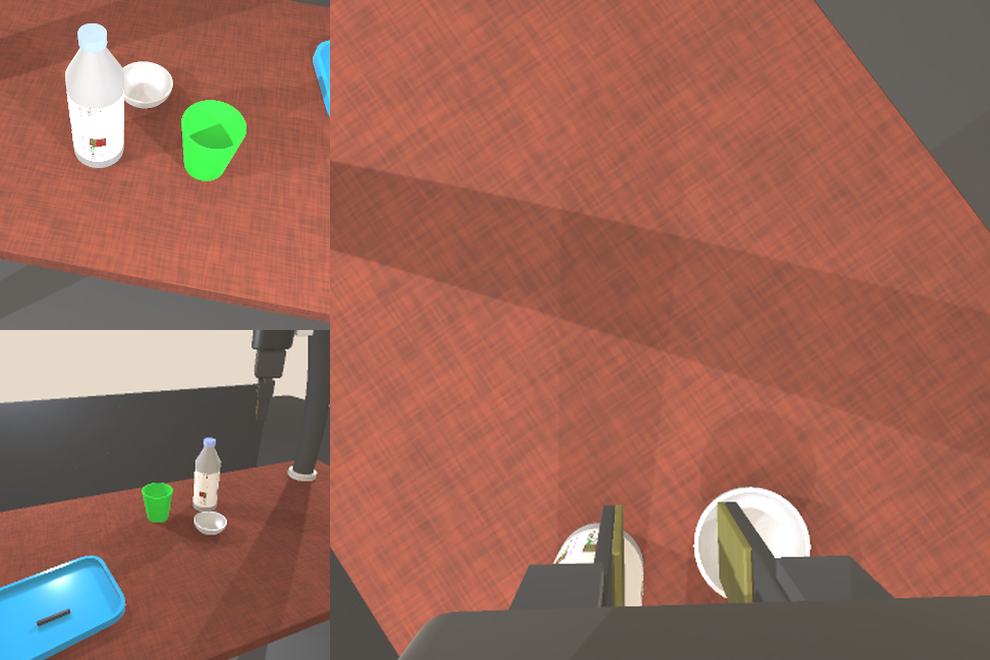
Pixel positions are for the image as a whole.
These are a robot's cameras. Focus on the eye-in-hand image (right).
Depth of the point at (633, 200) from the viewer (cm)? Roughly is fine.
43 centimetres
How far into the scene is the bowl at (765, 519), counting from the camera (cm)? Roughly is fine.
42 centimetres
Estimate how far the point at (922, 340) lies from the bowl at (765, 519) in the physical scene. [cm] Roughly is fine.
18 centimetres
Along the viewing direction, how far away is the point at (969, 32) (cm)? Roughly is fine.
131 centimetres
